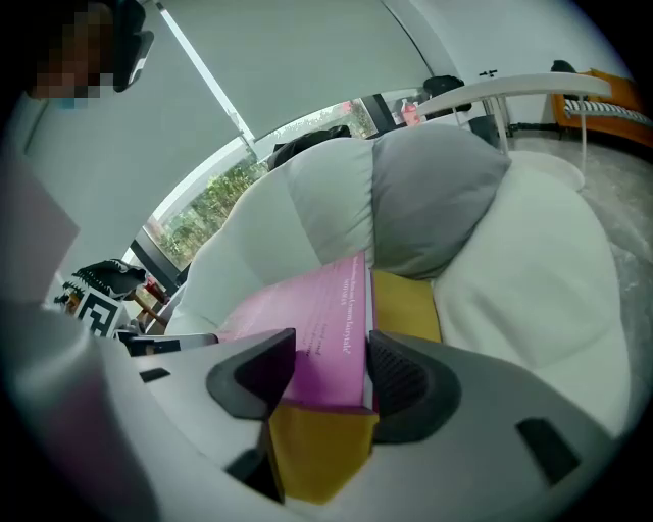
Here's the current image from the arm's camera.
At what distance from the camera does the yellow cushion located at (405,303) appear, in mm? Close to 213 millimeters.
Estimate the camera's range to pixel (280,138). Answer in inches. Looks like 30.0 inches.
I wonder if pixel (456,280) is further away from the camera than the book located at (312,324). yep
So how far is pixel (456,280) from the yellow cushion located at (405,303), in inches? My estimate is 3.2 inches.
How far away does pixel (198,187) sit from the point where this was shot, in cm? Its depth is about 67.6 centimeters.
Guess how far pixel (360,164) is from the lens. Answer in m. I'd estimate 0.292 meters.
